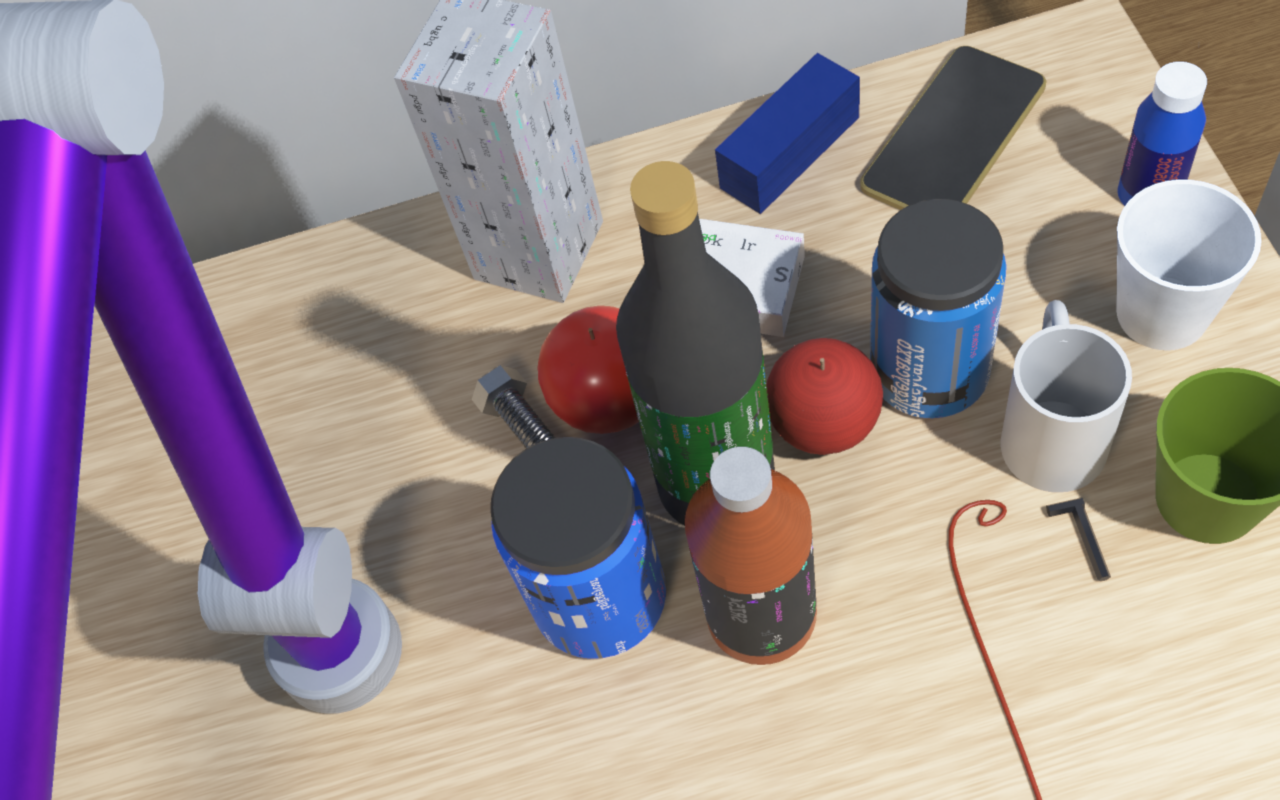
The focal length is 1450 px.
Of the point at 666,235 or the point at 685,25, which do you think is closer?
the point at 666,235

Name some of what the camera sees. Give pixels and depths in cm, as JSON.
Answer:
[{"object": "hex key", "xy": [1084, 532], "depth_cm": 87.2}, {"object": "bottle", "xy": [753, 558], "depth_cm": 74.5}]

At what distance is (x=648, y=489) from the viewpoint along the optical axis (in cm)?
93.1

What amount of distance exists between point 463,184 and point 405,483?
199 millimetres

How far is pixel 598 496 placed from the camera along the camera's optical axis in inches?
30.58

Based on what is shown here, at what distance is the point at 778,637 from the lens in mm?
829

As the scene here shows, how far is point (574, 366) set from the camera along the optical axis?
0.90 meters

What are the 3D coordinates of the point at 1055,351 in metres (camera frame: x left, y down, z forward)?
(-0.248, -0.029, 0.869)

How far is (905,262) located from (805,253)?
0.19 m

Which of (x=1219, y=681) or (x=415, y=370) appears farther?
(x=415, y=370)

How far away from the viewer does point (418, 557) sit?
92.8 centimetres

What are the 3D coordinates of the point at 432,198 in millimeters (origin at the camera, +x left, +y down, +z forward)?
(153, -149, 1073)

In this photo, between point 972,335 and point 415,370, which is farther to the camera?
point 415,370

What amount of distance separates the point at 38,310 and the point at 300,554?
9.85 inches

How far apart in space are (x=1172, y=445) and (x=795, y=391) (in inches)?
8.94

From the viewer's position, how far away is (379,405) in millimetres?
989

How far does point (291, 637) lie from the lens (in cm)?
81.3

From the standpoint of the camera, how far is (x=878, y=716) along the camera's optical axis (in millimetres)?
840
